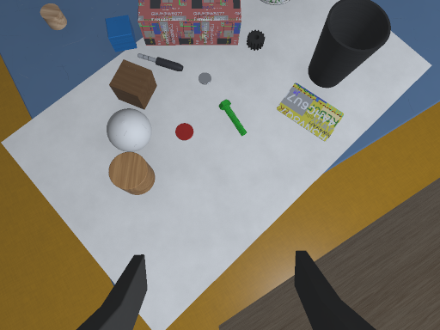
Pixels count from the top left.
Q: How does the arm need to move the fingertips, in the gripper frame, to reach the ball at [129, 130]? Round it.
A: Left 11 centimeters; up 3 centimeters; forward 25 centimeters
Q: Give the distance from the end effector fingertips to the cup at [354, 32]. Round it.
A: About 39 centimeters
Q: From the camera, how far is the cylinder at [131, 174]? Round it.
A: About 35 centimeters
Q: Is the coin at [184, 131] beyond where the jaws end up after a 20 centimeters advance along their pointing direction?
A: Yes
